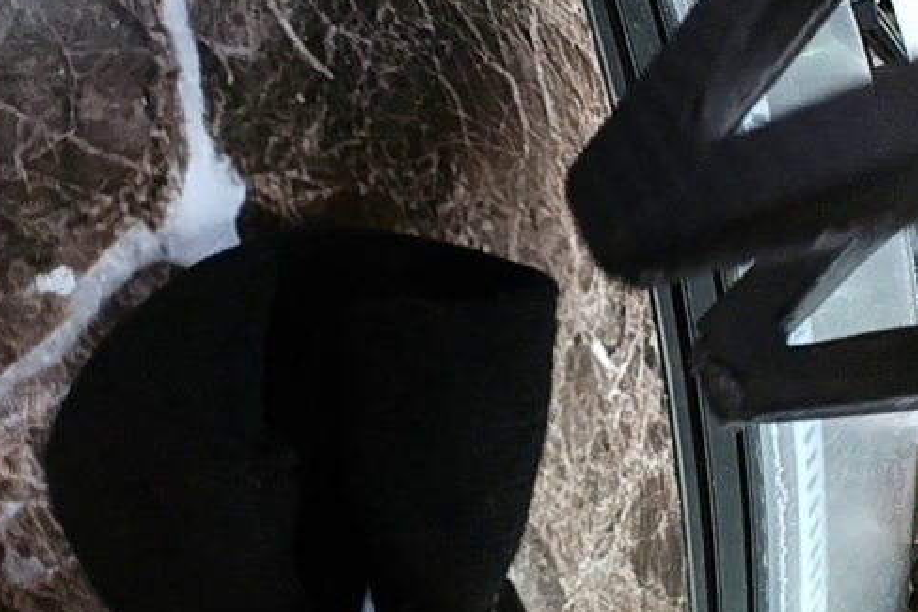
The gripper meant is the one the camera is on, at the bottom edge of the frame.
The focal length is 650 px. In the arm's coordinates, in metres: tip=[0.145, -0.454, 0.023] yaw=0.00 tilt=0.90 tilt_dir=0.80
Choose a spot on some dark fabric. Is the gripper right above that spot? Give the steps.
Dark fabric: pixel (318, 411)
Where the gripper would land: (410, 591)
Gap right in the image ≈ -0.020 m
Gap up in the image ≈ 0.032 m
Image right, in the arm's axes = (cos(yaw), sin(yaw)) = (cos(0.00), sin(0.00)) = (1.000, 0.000)
Image up, in the arm's axes = (-sin(yaw), cos(yaw)) = (0.000, 1.000)
Move = gap right × image right + gap up × image up = -0.020 × (1.000, 0.000) + 0.032 × (0.000, 1.000) = (-0.020, 0.032) m
New position = tip + move = (0.145, -0.454) + (-0.020, 0.032) = (0.125, -0.422) m
Distance to move = √((-0.020)² + 0.032²) = 0.038 m
Lined up (within 0.02 m)? 0.038 ≥ 0.02, so no
